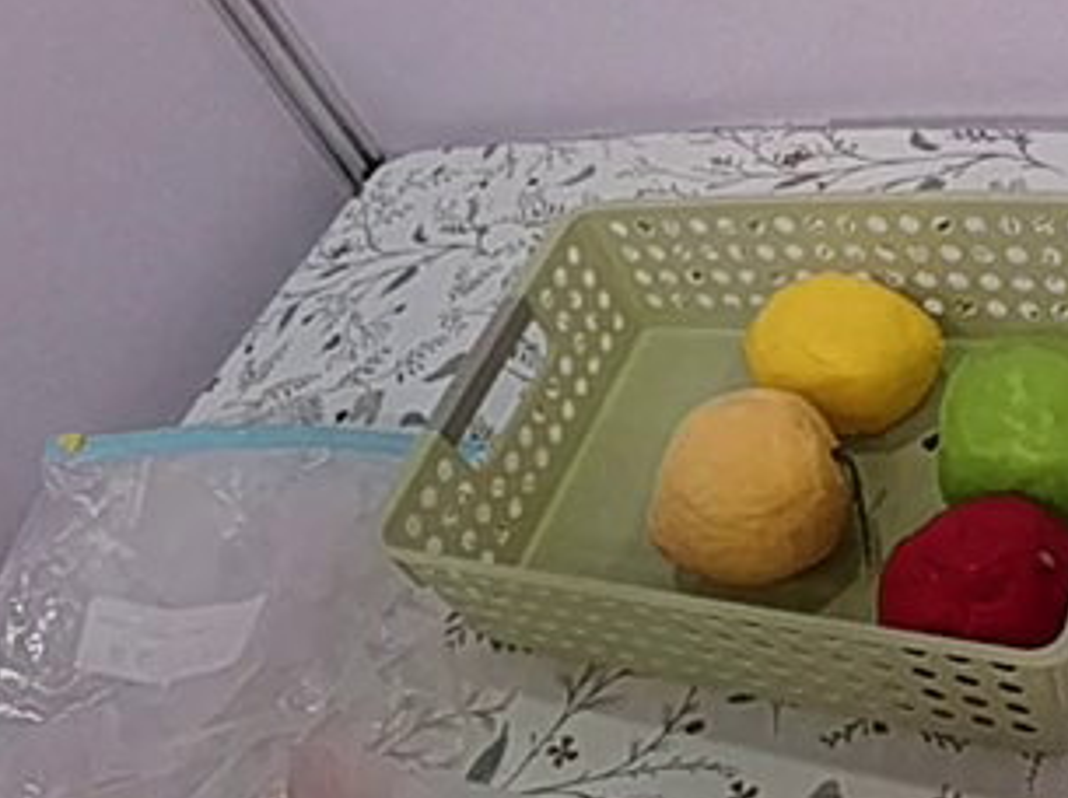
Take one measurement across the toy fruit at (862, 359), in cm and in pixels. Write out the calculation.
Actual size ≈ 7.5 cm
Endpoints: (769, 302), (921, 395)
Size in pixels = sqrt((921 - 769)^2 + (395 - 302)^2) = 178 px
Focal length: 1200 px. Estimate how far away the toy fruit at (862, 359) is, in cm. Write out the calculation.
Distance = focal length * actual size / size in pixels = 1200 * 7.5 / 178 = 50.6 cm
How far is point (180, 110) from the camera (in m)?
0.815
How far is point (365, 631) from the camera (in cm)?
52.1
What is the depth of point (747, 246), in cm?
53.1
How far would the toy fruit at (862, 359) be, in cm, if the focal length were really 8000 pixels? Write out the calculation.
Distance = focal length * actual size / size in pixels = 8000 * 7.5 / 178 = 337.1 cm
